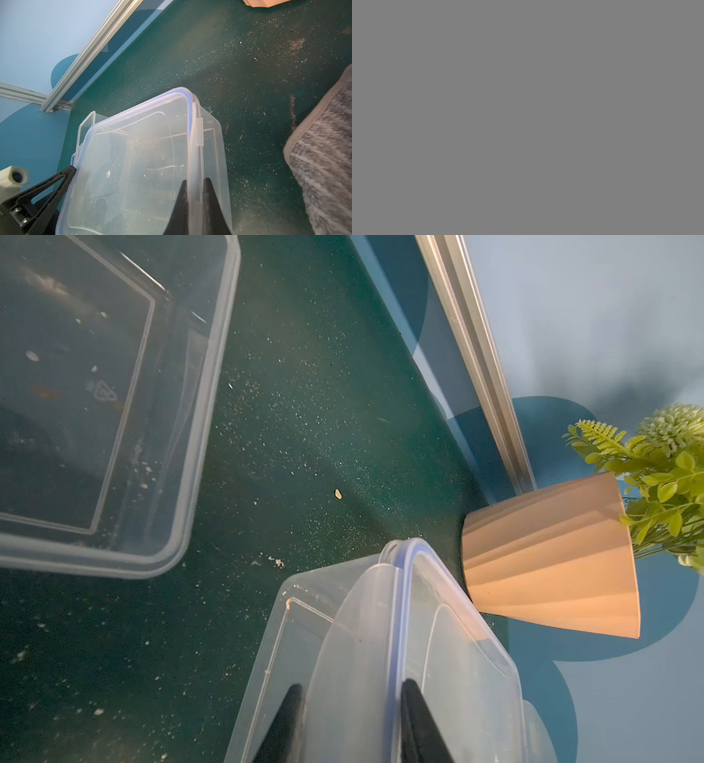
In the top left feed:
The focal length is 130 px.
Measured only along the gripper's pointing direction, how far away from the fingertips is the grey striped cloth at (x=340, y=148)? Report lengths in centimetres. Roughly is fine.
Roughly 2 cm
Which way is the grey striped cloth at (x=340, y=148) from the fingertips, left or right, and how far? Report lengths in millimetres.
Right: 114 mm
